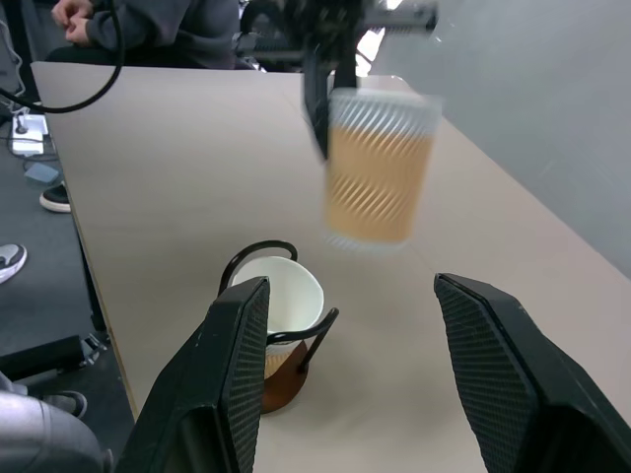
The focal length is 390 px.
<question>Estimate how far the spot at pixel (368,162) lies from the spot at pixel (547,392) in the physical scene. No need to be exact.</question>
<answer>7 inches.</answer>
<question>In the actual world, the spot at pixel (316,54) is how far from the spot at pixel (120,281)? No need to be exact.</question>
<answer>12 inches.</answer>
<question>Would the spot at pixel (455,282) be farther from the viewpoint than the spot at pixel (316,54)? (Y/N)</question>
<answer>N.</answer>
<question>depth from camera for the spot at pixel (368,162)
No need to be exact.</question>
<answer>9 inches.</answer>
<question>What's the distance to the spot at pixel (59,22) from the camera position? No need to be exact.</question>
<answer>37 inches.</answer>
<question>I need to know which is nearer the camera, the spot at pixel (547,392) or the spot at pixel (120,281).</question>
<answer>The spot at pixel (547,392).</answer>
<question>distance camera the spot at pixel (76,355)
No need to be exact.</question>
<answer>37 inches.</answer>
